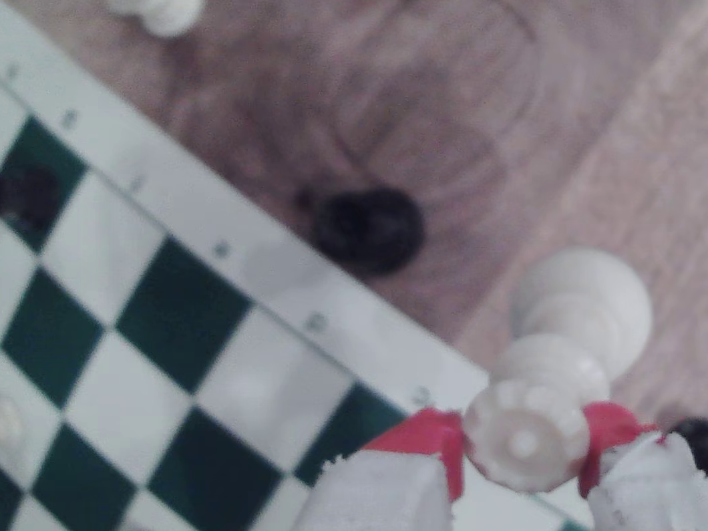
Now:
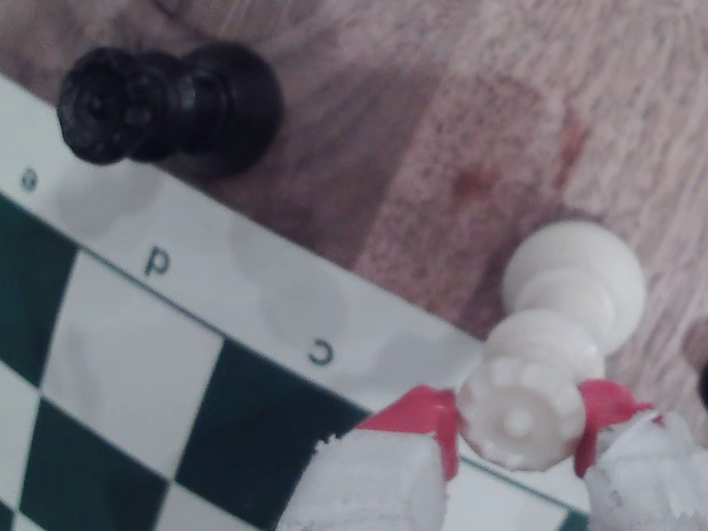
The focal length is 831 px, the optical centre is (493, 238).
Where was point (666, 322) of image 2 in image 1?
[647, 401]
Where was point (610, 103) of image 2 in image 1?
[632, 265]
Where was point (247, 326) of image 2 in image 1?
[373, 373]
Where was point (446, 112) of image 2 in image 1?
[530, 259]
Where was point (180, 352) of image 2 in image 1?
[319, 385]
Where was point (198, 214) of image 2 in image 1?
[355, 296]
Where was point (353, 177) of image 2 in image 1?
[465, 289]
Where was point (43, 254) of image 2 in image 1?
[225, 303]
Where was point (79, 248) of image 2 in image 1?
[255, 304]
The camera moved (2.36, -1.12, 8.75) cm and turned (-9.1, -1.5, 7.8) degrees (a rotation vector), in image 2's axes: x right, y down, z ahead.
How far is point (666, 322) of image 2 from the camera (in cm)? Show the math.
Match in image 1: (647, 401)
Lens distortion: too large to triangulate
Estimated depth ≈ 15.3 cm
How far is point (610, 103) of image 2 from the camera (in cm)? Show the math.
Match in image 1: (632, 265)
Lens distortion: small
Without the rotation = (632, 265) rotated by (9.1, 1.5, -7.8) degrees = (649, 112)
Shift in x = 649 - 610 = 39 px
Pixels from centre = 649 - 493 = 156 px
Depth = (focal length · move right - pixels from centre · move ahead) / shift = (831 · 2.36 - 156 · 8.75) / 39 = (1961.16 - 1365) / 39 = 596.16 / 39 = 15.3 cm
